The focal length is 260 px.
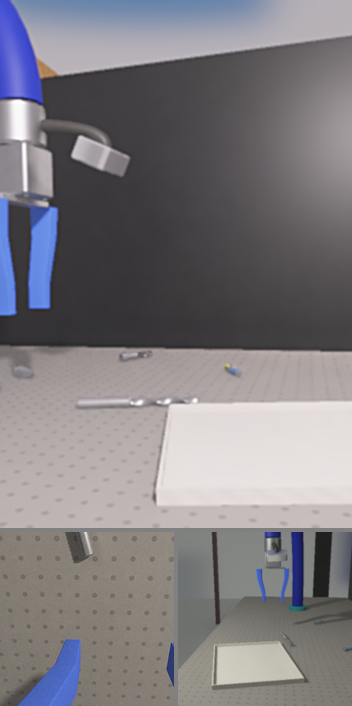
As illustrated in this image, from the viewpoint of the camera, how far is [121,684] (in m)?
0.301

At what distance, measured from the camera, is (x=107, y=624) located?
27.5 cm

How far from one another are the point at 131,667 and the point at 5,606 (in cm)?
15.3

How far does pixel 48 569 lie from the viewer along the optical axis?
0.257 meters

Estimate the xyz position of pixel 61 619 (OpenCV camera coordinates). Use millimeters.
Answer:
(-28, 1, 276)

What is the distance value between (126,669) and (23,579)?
148 mm

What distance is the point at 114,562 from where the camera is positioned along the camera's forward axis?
0.251 metres

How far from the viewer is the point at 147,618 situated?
0.883 feet

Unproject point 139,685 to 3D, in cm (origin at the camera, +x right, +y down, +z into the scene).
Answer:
(6.2, 7.8, 30.0)

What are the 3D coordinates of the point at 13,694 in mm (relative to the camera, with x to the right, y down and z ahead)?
(-92, 94, 317)

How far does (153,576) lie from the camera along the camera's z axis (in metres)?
0.253

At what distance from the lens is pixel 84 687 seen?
1.005 ft

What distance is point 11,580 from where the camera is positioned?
26.4 centimetres

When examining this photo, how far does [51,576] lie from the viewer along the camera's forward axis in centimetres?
26.0
